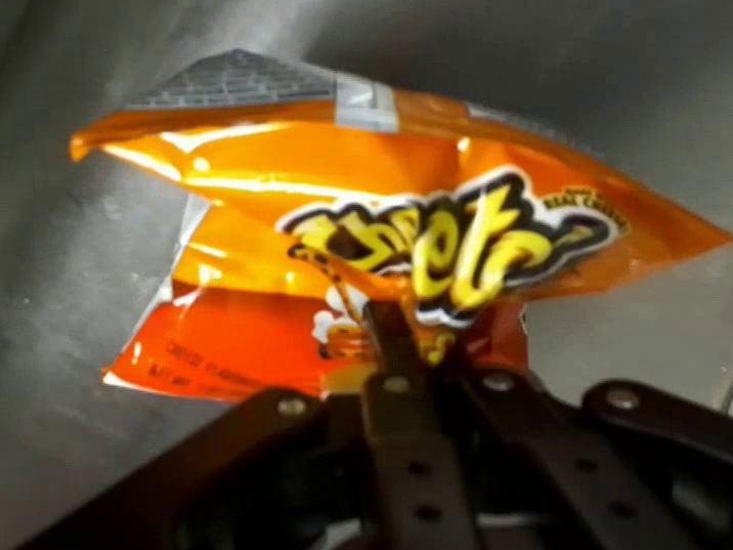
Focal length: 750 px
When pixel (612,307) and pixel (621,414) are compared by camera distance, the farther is pixel (612,307).
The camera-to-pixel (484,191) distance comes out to 13.4 cm.
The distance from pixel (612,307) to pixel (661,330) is 1.8 cm.
